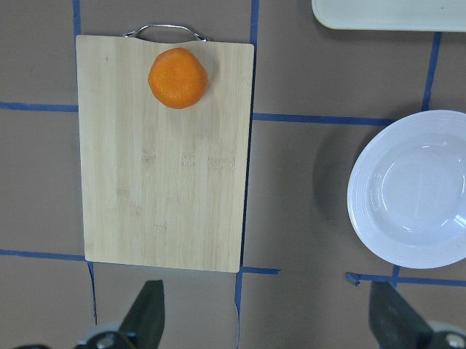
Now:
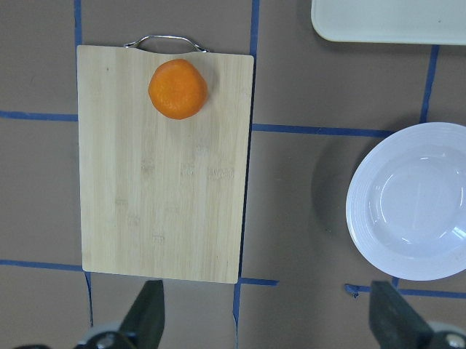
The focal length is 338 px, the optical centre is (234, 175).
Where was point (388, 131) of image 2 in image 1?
[389, 119]
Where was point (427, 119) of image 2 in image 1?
[429, 107]
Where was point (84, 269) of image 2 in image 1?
[86, 259]
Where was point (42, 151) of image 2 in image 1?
[43, 142]
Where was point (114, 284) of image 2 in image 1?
[117, 274]
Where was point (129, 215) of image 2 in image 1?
[131, 205]
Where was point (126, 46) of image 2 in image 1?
[125, 35]
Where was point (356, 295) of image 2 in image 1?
[357, 283]
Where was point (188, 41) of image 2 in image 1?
[187, 30]
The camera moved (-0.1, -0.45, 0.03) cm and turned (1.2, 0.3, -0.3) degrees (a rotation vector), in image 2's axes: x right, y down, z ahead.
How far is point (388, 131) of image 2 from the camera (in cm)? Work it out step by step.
Same point in image 1: (389, 119)
Lens distortion: small
Corrected for the turn = (389, 119) rotated by (-1.2, -0.3, 0.3) degrees = (387, 127)
Parallax in y = 127 - 131 = -4 px, too small to triangulate
Depth by eye ≈ 47.4 cm
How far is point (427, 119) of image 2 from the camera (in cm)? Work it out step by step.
Same point in image 1: (429, 107)
Lens distortion: small
Corrected for the turn = (429, 107) rotated by (-1.2, -0.3, 0.3) degrees = (426, 116)
Parallax in y = 116 - 119 = -3 px, too small to triangulate
Depth by eye ≈ 46.8 cm
